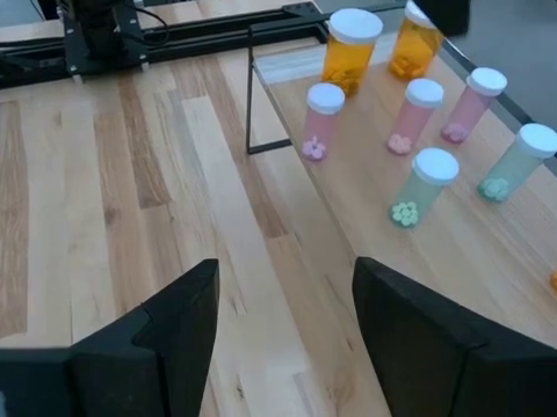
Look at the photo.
Cutting a strip off one side of this photo to lose the white cap at (356,24) but keep the white-capped pink bottle at (485,80), which side should I cut, left or right? left
Would a coin placed midway between the white cap at (356,24) and the white-capped pink bottle at (485,80) be on the right of the white-capped pink bottle at (485,80) in the photo? no
